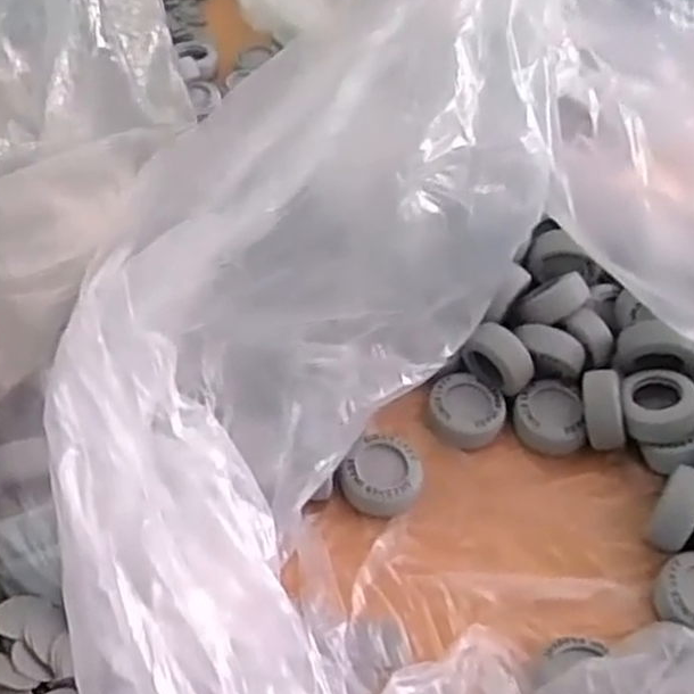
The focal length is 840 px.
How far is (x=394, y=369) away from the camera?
0.458 metres

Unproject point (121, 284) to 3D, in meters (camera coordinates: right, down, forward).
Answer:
(-0.102, -0.028, 0.376)

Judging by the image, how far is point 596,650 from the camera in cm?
45.9

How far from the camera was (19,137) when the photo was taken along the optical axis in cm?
43.8

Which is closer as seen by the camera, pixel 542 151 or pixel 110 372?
pixel 110 372

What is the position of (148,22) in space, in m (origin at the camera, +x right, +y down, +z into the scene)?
(-0.122, -0.199, 0.506)

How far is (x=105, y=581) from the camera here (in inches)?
13.75

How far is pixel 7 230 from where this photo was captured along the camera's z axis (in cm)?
44.0

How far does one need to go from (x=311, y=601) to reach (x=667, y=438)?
0.245 metres

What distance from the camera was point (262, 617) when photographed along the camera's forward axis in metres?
0.363

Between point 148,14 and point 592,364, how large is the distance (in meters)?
0.368

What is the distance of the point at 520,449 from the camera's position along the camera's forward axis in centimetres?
56.8

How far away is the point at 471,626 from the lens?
0.469 m

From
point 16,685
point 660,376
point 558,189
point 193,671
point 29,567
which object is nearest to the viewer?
point 193,671

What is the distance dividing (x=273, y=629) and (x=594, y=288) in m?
0.354

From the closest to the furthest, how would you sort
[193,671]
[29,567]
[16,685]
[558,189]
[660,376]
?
[193,671] → [16,685] → [29,567] → [558,189] → [660,376]

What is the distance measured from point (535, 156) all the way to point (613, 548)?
9.82 inches

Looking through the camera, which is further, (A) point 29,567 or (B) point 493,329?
(B) point 493,329

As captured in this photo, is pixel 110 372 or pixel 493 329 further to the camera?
pixel 493 329

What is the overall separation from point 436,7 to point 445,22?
1.4 cm

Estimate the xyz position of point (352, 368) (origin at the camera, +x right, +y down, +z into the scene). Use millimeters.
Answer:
(3, 11, 455)

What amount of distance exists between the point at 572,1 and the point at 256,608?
0.421 metres

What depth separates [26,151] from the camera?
0.439 m
